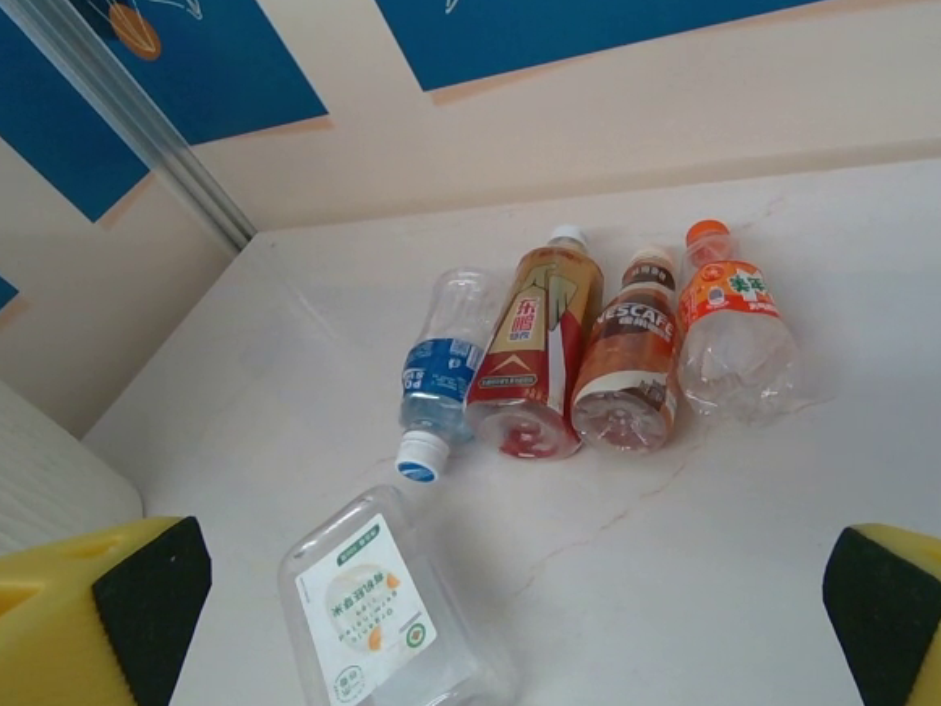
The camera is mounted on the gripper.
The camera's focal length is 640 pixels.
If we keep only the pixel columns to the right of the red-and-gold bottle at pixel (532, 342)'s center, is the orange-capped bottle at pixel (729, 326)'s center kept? yes
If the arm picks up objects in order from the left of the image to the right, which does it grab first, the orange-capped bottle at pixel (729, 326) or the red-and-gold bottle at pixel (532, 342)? the red-and-gold bottle
